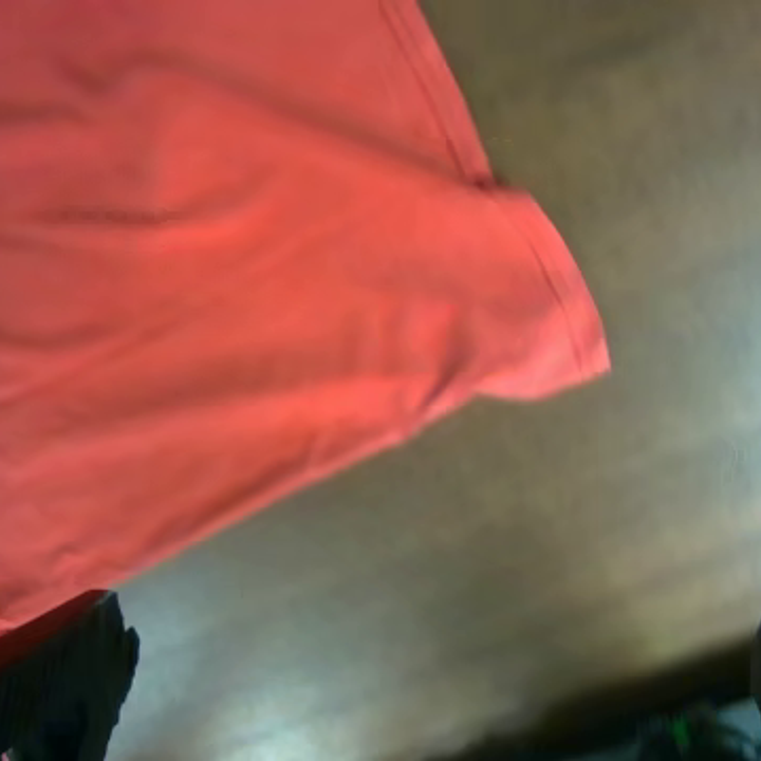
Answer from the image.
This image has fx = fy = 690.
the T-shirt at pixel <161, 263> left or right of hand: left
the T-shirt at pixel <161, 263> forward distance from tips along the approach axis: 28.5 cm
